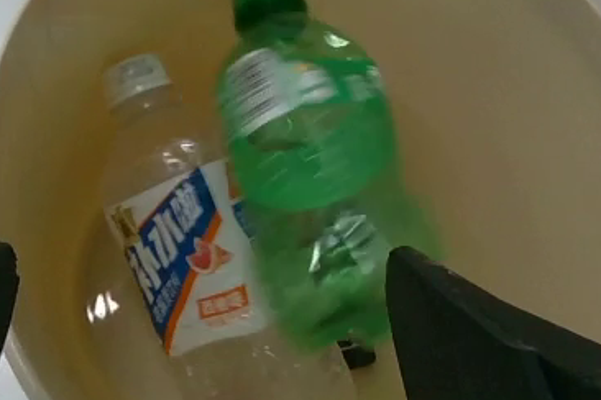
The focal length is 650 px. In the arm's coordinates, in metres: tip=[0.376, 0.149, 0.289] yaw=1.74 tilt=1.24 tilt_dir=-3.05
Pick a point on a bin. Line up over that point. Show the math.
Bin: pixel (539, 150)
Going straight down, the gripper lands at: (151, 328)
Gap right in the image ~ 0.159 m
Gap up in the image ~ 0.073 m
Image right, in the arm's axes = (cos(yaw), sin(yaw)) = (cos(1.74), sin(1.74)) = (-0.168, 0.986)
Image up, in the arm's axes = (-sin(yaw), cos(yaw)) = (-0.986, -0.168)
Move = gap right * image right + gap up * image up = 0.159 * (-0.168, 0.986) + 0.073 * (-0.986, -0.168) = (-0.099, 0.145) m
Target = tip + move = (0.376, 0.149) + (-0.099, 0.145) = (0.277, 0.294) m
Length of the move = sqrt((-0.099)**2 + 0.145**2) = 0.176 m
Lined up already (within 0.02 m)? 0.176 >= 0.02, so no
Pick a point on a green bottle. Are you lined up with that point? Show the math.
Green bottle: pixel (312, 141)
Going straight down, the gripper lands at: (151, 328)
Gap right in the image ~ 0.051 m
Gap up in the image ~ 0.059 m
Image right, in the arm's axes = (cos(yaw), sin(yaw)) = (cos(1.74), sin(1.74)) = (-0.168, 0.986)
Image up, in the arm's axes = (-sin(yaw), cos(yaw)) = (-0.986, -0.168)
Move = gap right * image right + gap up * image up = 0.051 * (-0.168, 0.986) + 0.059 * (-0.986, -0.168) = (-0.067, 0.040) m
Target = tip + move = (0.376, 0.149) + (-0.067, 0.040) = (0.309, 0.189) m
Length of the move = sqrt((-0.067)**2 + 0.040**2) = 0.078 m
Lined up (within 0.02 m)? 0.078 >= 0.02, so no
